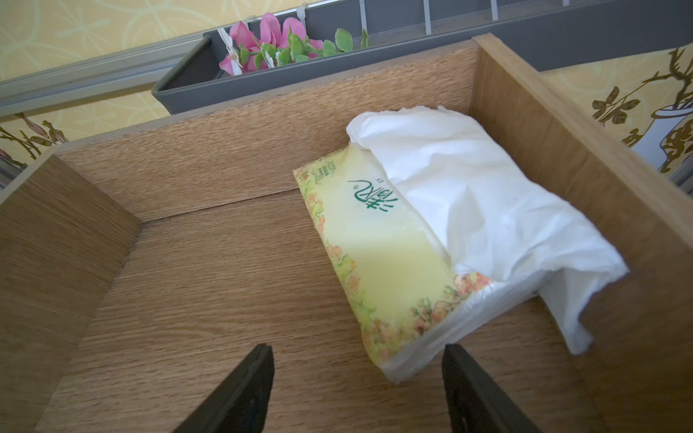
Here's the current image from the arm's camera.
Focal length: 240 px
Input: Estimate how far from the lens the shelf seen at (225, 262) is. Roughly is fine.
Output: ~19 cm.
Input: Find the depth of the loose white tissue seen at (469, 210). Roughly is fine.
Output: ~10 cm.
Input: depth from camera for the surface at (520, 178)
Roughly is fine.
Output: ~10 cm.
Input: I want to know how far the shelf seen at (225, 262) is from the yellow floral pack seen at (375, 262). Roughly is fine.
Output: ~14 cm.
